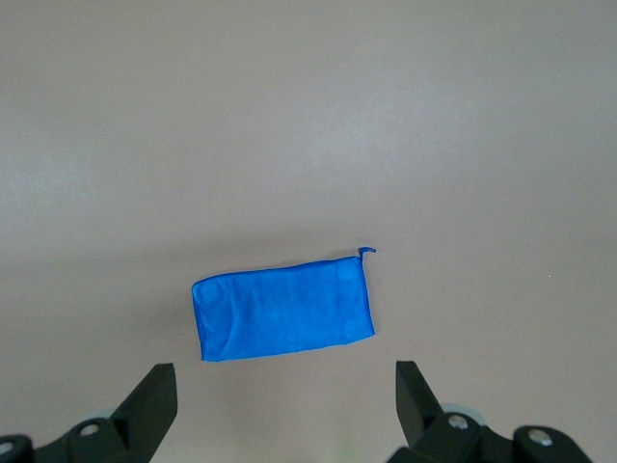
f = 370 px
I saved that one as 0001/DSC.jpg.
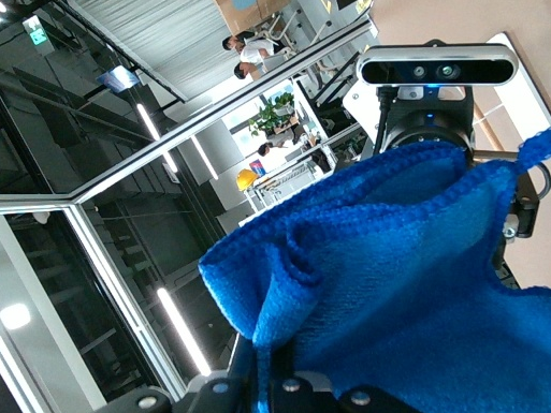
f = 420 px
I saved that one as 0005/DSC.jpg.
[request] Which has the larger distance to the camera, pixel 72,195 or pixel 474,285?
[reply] Pixel 72,195 is deeper.
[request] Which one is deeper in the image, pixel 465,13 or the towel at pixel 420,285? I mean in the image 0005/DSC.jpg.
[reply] Looks like pixel 465,13.
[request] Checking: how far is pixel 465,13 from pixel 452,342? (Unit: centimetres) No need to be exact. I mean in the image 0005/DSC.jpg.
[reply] The distance is about 82 cm.
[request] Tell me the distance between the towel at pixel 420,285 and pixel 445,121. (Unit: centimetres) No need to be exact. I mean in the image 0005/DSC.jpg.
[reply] Approximately 16 cm.
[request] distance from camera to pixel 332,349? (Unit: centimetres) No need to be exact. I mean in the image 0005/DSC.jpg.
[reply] 15 cm, roughly.
